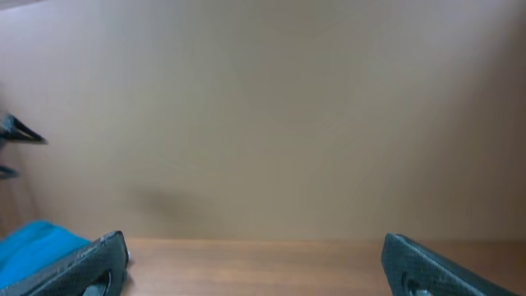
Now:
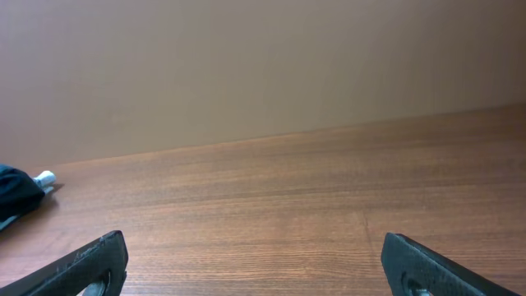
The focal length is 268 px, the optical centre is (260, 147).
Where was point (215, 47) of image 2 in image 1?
[266, 175]
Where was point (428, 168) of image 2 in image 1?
out of view
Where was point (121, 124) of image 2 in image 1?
[183, 217]
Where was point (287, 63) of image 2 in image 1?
[318, 193]
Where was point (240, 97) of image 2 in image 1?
[280, 211]
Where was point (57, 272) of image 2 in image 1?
on the gripper
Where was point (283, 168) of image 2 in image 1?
[311, 278]
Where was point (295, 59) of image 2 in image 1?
[324, 191]
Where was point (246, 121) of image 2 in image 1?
[282, 229]
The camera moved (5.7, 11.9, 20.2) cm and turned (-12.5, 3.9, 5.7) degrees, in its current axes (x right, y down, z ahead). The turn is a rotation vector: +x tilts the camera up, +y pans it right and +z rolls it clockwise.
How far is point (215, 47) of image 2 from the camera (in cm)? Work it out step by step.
In image 1: (266, 175)
Lens distortion: small
With the camera's turn undone = (266, 175) rotated by (12.5, -3.9, -5.7) degrees = (248, 117)
Parallax in y = 117 − 47 = 70 px
Pixels from centre = 117 − 147 = -30 px
Depth = (focal length × move down − pixels from centre × move ahead) ÷ parallax = (268 × 11.9 − (-30) × 20.2) ÷ 70 = (3189.2 − (-606)) ÷ 70 = 3795.2 ÷ 70 = 54.2 cm
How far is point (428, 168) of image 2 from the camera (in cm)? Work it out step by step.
In image 1: out of view, so can't triangulate
Depth ≈ 41.0 cm
